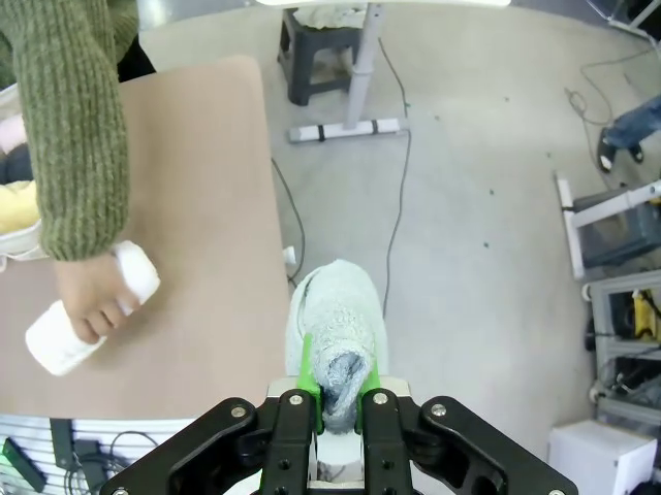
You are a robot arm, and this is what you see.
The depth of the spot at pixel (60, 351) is 39.0 cm.
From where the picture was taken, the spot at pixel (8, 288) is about 51.6 cm away.
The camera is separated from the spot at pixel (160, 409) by 51.0 cm.
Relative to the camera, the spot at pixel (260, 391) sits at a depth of 52.4 cm.
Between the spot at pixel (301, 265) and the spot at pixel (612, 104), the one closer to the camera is the spot at pixel (301, 265).
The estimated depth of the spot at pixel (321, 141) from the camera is 152.1 cm.
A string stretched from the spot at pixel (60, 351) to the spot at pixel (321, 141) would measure 132.1 cm.
